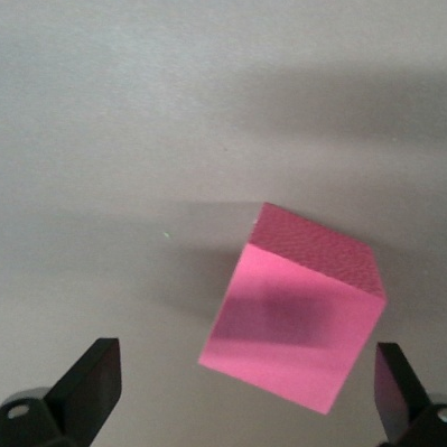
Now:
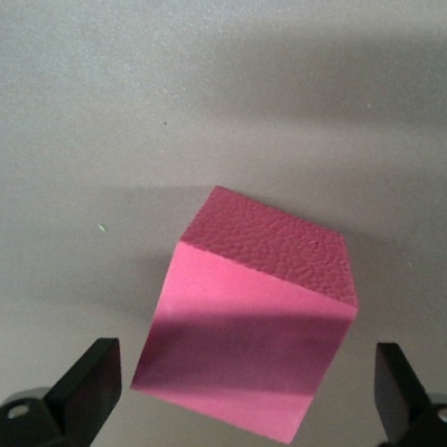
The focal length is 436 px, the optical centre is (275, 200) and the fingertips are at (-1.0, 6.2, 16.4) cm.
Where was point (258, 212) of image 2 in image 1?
[300, 224]
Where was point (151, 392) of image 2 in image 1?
[216, 365]
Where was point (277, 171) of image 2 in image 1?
[316, 191]
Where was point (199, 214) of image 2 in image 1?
[257, 224]
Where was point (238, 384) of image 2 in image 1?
[286, 362]
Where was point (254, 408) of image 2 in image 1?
[298, 382]
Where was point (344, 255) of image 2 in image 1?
[372, 261]
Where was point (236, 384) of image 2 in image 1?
[285, 361]
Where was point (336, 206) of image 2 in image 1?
[364, 222]
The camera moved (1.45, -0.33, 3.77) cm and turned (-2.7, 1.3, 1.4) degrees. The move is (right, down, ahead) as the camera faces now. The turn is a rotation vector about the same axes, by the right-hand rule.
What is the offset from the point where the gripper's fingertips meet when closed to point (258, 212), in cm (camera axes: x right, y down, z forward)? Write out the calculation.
In image 1: (300, 224)
Lens distortion: small
Without the rotation = (300, 224) rotated by (2.7, -1.3, -1.4) degrees = (290, 203)
Disparity in x = 290 − 258 = 32 px
Pixels from centre = 290 − 275 = 15 px
Depth = (focal length × move right − pixels from centre × move ahead) / disparity = (436 × 1.45 − 15 × 3.77) / 32 = (632.2 − 56.55) / 32 = 575.65 / 32 = 18.0 cm
Right of the camera = (x − centre x) × depth / focal length = (258 − 275) × 18.0 / 436 = -0.7 cm
Down from the camera = (y − centre y) × depth / focal length = (212 − 200) × 18.0 / 436 = 0.5 cm
From the fingertips = (right, down, depth) − fingertips = (-0.7, 0.5, 18.0) − (-1.0, 6.2, 16.4) = (0.3, -5.7, 1.6) cm
If I closed now, would that point be between the fingertips? no
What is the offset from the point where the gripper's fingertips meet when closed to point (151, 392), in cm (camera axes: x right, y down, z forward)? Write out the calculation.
In image 1: (216, 365)
Lens distortion: small
Without the rotation = (216, 365) rotated by (2.7, -1.3, -1.4) degrees = (211, 344)
Disparity in x = 211 − 151 = 60 px
Pixels from centre = 211 − 275 = -64 px
Depth = (focal length × move right − pixels from centre × move ahead) / disparity = (436 × 1.45 − (-64) × 3.77) / 60 = (632.2 − (-241.28)) / 60 = 873.48 / 60 = 14.6 cm
Right of the camera = (x − centre x) × depth / focal length = (151 − 275) × 14.6 / 436 = -4.2 cm
Down from the camera = (y − centre y) × depth / focal length = (392 − 200) × 14.6 / 436 = 6.4 cm
From the fingertips = (right, down, depth) − fingertips = (-4.2, 6.4, 14.6) − (-1.0, 6.2, 16.4) = (-3.2, 0.2, -1.8) cm
If I closed now, would that point be between the fingertips? maybe
